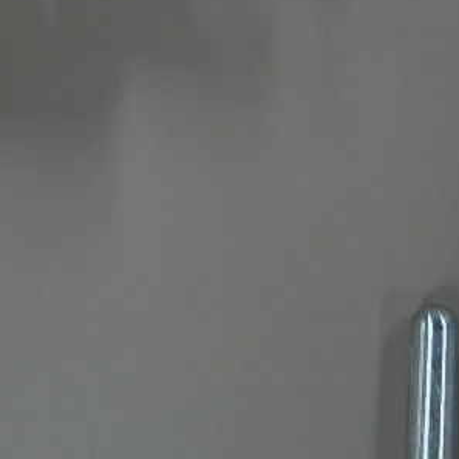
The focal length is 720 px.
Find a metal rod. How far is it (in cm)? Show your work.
Position in the image: (435, 326)
Endpoints: (410, 406), (453, 408)
Apparent span = √((453 − 410)² + (408 − 406)²) = 43 px
True span ≈ 2.2 cm
Depth = focal length × true span ÷ apparent span = 720 × 2.2 ÷ 43 = 36.8 cm
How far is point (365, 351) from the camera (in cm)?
36.8
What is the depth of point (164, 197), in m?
0.38
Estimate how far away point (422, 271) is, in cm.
37.4
